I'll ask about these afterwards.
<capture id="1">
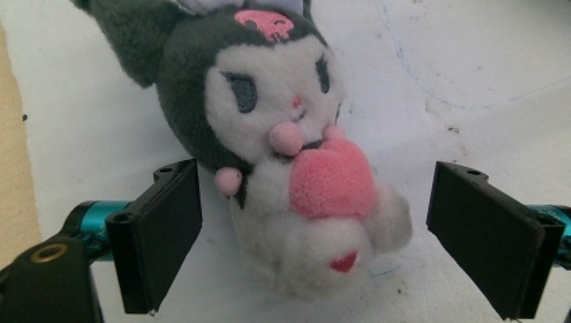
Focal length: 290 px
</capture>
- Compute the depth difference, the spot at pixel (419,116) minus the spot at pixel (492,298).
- 0.060 m
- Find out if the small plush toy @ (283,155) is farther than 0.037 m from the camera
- yes
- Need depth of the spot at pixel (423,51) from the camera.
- 0.136 m
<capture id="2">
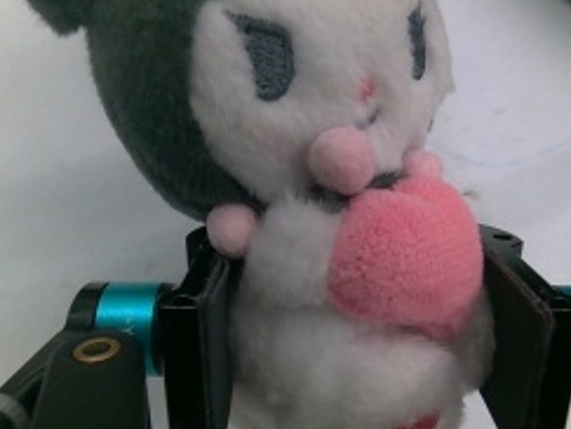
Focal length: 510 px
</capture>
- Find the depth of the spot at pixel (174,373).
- 0.075 m
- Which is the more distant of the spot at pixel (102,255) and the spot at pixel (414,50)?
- the spot at pixel (102,255)
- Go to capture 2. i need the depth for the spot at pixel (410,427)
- 0.070 m
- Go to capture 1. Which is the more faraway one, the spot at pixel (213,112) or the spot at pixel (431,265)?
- the spot at pixel (431,265)
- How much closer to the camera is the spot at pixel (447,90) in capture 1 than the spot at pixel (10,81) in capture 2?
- 0.033 m
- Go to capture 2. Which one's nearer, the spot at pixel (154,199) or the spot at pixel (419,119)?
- the spot at pixel (419,119)
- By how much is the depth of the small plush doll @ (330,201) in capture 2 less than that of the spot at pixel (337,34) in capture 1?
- 0.077 m
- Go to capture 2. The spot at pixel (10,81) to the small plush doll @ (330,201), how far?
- 0.146 m
